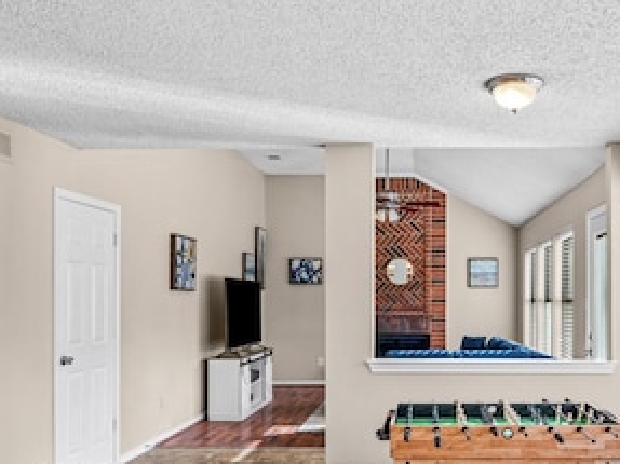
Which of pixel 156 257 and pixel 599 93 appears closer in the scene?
pixel 599 93

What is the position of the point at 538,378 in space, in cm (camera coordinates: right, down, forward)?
(142, 91, 435)

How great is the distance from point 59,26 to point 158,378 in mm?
4199

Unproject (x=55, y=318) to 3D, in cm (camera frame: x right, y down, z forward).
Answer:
(-160, 57, 494)

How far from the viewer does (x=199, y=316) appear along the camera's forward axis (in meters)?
7.75

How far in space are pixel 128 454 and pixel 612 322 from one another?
3.83m

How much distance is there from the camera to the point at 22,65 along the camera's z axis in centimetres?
348

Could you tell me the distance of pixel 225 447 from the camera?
6.23 metres

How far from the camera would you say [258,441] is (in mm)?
6473

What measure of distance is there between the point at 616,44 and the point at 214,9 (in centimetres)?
155

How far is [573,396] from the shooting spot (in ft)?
14.3

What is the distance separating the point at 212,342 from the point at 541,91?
5398mm

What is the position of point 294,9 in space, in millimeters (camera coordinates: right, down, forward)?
(-38, -776, 2704)

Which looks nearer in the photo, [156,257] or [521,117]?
[521,117]

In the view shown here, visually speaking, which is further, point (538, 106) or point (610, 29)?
point (538, 106)

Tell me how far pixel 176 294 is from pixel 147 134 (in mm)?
2598

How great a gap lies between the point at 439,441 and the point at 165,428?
4.16 meters

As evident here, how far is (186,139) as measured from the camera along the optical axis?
4918mm

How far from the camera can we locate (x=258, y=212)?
1025cm

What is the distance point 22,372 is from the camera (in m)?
4.56

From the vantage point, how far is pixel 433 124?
4253mm

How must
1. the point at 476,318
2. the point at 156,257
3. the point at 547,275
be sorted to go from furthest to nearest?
the point at 476,318 > the point at 547,275 > the point at 156,257

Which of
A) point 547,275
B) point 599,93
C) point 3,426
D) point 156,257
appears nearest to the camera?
point 599,93
